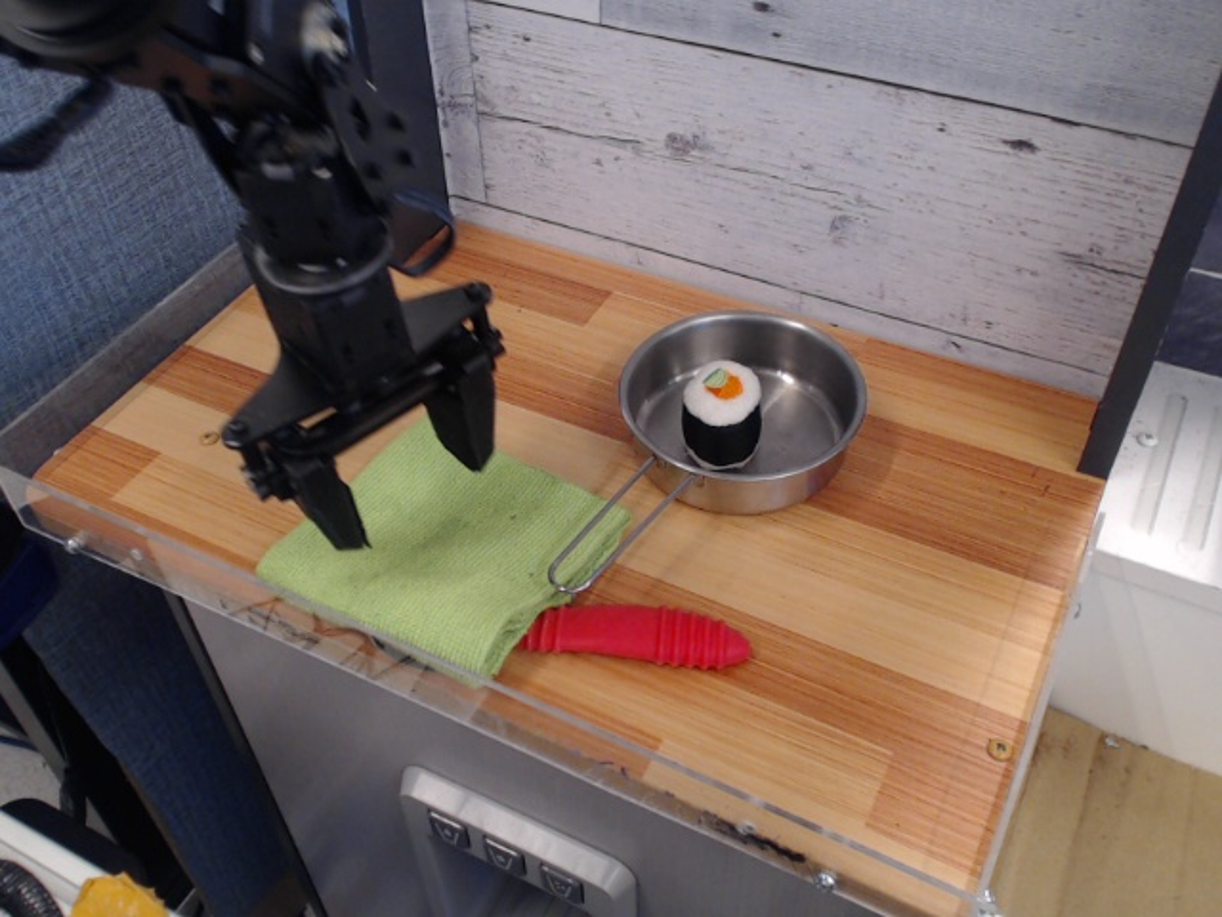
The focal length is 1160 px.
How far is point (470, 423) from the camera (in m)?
0.414
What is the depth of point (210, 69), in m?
0.257
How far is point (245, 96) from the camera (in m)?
0.279
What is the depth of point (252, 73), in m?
0.262
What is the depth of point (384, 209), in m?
0.337
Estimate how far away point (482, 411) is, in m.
0.414
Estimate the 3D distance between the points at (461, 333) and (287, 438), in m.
0.070
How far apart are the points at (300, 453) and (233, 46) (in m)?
0.146
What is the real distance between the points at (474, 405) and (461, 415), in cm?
0.9
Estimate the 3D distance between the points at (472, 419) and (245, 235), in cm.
10.0
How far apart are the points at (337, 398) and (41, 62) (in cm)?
13.6
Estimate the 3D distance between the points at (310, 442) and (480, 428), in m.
0.063
